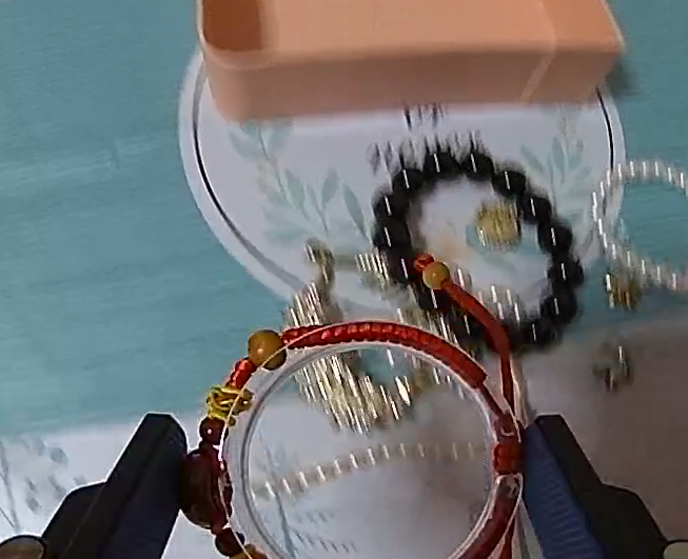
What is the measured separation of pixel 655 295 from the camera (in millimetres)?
264

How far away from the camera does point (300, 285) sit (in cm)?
25.2

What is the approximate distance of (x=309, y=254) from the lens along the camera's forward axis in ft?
0.840

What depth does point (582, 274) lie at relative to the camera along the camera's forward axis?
10.03 inches

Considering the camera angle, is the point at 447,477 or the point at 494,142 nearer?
the point at 447,477

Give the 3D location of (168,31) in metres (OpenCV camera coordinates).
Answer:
(-0.085, -0.119, 0.288)

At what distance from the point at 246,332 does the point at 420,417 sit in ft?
0.241

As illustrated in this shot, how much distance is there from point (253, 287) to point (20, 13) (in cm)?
19.7

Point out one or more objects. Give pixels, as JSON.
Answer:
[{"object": "pearl bracelet", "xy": [661, 225]}, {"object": "black bead bracelet", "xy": [482, 246]}, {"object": "red cord bracelet", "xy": [381, 467]}]

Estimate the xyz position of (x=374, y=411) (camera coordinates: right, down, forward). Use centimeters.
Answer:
(1.1, 4.9, 23.7)

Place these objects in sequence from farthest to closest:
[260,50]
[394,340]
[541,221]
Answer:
[260,50], [541,221], [394,340]

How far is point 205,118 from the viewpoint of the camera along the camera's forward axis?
273 millimetres

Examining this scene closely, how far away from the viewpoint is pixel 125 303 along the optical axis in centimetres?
24.4

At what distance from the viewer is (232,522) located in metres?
0.114

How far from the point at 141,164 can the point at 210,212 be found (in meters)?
0.038

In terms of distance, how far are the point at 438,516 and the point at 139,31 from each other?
254 mm

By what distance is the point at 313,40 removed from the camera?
0.949ft

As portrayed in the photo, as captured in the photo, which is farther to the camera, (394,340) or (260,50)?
(260,50)
